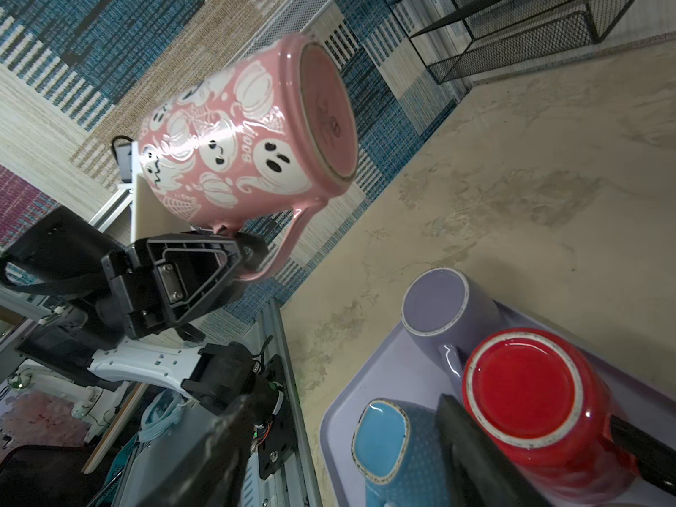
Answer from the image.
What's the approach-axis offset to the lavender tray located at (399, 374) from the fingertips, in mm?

The lavender tray located at (399, 374) is 192 mm ahead.

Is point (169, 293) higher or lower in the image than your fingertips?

Point (169, 293) is higher in the image.

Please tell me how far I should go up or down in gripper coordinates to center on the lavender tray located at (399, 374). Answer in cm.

The up/down offset of the lavender tray located at (399, 374) from the tool axis, in gripper coordinates, is 20.4 cm down.

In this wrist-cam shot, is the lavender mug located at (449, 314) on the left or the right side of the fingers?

Right!

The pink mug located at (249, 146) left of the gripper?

yes

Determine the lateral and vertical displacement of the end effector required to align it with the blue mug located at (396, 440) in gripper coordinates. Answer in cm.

The alignment correction needed for the blue mug located at (396, 440) in the end effector's frame is 3.8 cm right and 11.7 cm down.

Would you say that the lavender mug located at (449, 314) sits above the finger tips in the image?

Yes.

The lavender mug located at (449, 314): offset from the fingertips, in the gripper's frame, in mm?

Using the gripper's own axes, the move from the fingertips to the lavender mug located at (449, 314) is 96 mm right, 76 mm down and 141 mm forward.

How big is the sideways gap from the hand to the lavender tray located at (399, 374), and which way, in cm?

About 7.1 cm right, I think.

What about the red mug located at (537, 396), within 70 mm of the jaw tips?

no

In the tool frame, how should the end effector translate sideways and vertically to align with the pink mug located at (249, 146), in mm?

To line the gripper up with the pink mug located at (249, 146) in its own frame, it should move 43 mm left and 67 mm up.

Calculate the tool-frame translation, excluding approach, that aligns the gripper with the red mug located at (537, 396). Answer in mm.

Aligning the claw with the red mug located at (537, 396) in the tool frame takes 121 mm right and 69 mm down.

